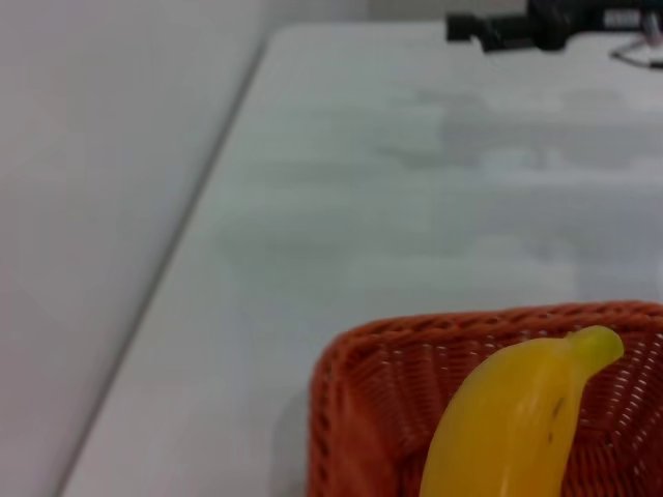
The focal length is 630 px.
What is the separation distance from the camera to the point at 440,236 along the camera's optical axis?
639 mm

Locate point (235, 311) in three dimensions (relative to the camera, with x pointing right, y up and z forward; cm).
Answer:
(-8.5, -5.7, 60.2)

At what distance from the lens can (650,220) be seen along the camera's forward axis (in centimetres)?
62.4

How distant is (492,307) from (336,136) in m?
0.302

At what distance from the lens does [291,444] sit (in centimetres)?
50.7

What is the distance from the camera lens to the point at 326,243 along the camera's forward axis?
25.55 inches

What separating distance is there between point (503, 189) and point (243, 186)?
28.7 cm

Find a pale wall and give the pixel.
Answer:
[105, 207]

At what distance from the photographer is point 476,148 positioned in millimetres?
721

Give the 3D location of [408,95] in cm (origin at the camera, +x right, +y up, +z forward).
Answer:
(10.6, 19.7, 79.9)

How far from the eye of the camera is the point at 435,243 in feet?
2.078

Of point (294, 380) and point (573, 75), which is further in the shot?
point (573, 75)

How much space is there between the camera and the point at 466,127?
29.44 inches

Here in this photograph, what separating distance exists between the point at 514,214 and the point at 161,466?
0.411 m

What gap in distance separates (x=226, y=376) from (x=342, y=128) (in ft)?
1.162

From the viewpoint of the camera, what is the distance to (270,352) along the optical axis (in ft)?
1.857
